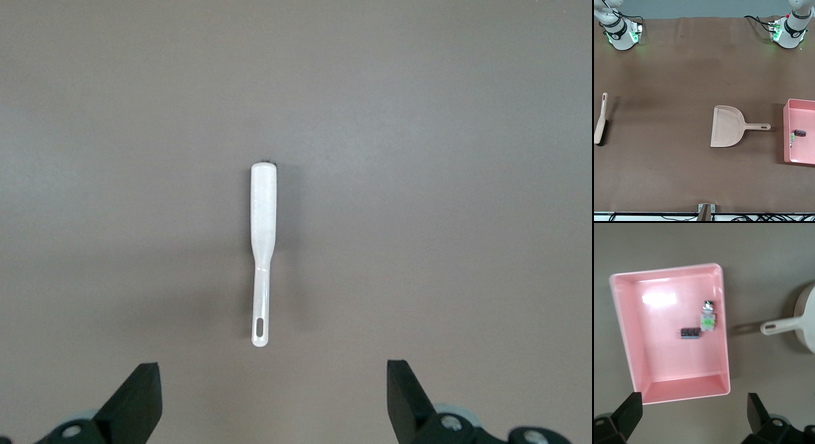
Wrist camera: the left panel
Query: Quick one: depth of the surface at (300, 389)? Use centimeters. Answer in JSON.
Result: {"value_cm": 66}
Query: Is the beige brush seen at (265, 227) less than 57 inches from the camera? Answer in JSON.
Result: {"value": true}
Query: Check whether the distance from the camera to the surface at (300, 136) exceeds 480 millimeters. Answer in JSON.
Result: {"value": true}
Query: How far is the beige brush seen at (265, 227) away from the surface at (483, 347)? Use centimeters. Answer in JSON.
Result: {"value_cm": 43}
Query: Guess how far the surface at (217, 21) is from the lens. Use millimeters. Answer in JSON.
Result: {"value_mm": 600}
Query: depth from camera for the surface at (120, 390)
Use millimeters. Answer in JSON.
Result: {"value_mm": 216}
